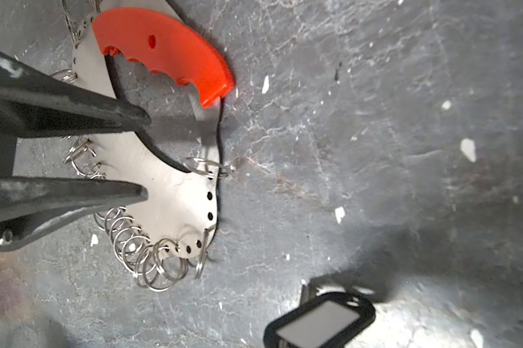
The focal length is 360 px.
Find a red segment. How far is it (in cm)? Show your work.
Location: (152, 39)
Endpoints: (153, 72), (180, 22)
Apparent size = √((180 − 153)² + (72 − 22)²) = 57 px
Actual size ≈ 3.0 cm
Depth = focal length × actual size ÷ apparent size = 360 × 3.0 ÷ 57 = 18.9 cm
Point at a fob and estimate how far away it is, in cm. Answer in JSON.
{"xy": [333, 317], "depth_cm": 12.0}
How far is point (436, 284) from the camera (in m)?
0.12
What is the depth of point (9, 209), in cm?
12.3
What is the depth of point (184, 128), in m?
0.19
